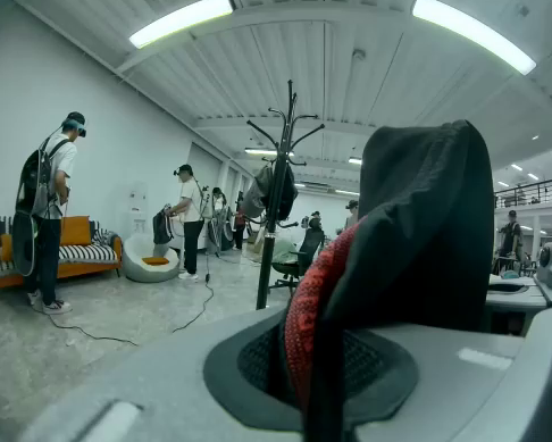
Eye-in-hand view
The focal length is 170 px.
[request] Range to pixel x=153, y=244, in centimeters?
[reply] About 258.4 cm from the camera.
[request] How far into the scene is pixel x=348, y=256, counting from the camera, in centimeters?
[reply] Roughly 7.7 cm.
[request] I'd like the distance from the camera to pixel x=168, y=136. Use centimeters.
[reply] Around 294.1 cm.
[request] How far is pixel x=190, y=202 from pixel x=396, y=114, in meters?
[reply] Around 3.363 m.
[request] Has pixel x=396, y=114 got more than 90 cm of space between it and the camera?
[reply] yes
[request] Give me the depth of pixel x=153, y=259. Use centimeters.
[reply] It's about 233.8 cm away.
